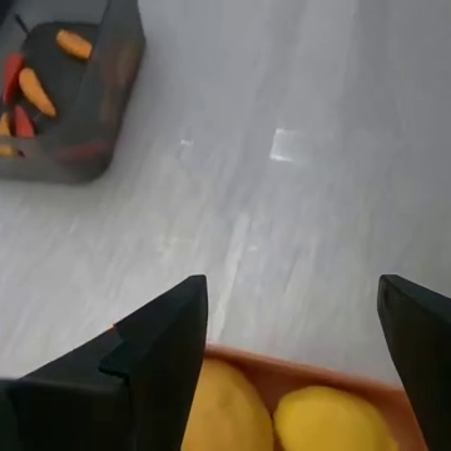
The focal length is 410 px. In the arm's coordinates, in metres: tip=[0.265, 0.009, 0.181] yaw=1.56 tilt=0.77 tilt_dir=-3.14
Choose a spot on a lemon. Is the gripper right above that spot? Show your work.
Lemon: at (326, 420)
Going straight down, the gripper lands at: (278, 358)
Error right in the image ~ 0.025 m
Error up in the image ~ -0.032 m
Image right, in the arm's axes = (cos(yaw), sin(yaw)) = (cos(1.56), sin(1.56)) = (0.011, 1.000)
Image up, in the arm's axes = (-sin(yaw), cos(yaw)) = (-1.000, 0.011)
Move = error right * image right + error up * image up = 0.025 * (0.011, 1.000) + (-0.032) * (-1.000, 0.011) = (0.032, 0.025) m
Target = tip + move = (0.265, 0.009) + (0.032, 0.025) = (0.297, 0.034) m
Distance to move = sqrt(0.032**2 + 0.025**2) = 0.041 m
Lined up (within 0.02 m)? 0.041 >= 0.02, so no
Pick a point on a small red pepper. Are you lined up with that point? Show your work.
Small red pepper: at (15, 63)
Going straight down, the gripper lands at: (278, 358)
Error right in the image ~ -0.237 m
Error up in the image ~ 0.264 m
Image right, in the arm's axes = (cos(yaw), sin(yaw)) = (cos(1.56), sin(1.56)) = (0.011, 1.000)
Image up, in the arm's axes = (-sin(yaw), cos(yaw)) = (-1.000, 0.011)
Move = error right * image right + error up * image up = -0.237 * (0.011, 1.000) + 0.264 * (-1.000, 0.011) = (-0.267, -0.234) m
Target = tip + move = (0.265, 0.009) + (-0.267, -0.234) = (-0.002, -0.225) m
Distance to move = sqrt((-0.267)**2 + (-0.234)**2) = 0.355 m
Lined up (within 0.02 m)? 0.355 >= 0.02, so no
